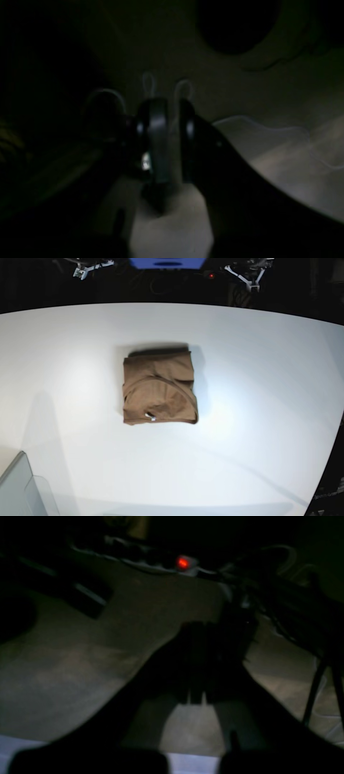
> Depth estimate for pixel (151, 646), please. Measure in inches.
27.0
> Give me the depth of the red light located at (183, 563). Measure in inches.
17.9
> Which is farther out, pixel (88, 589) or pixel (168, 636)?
pixel (168, 636)
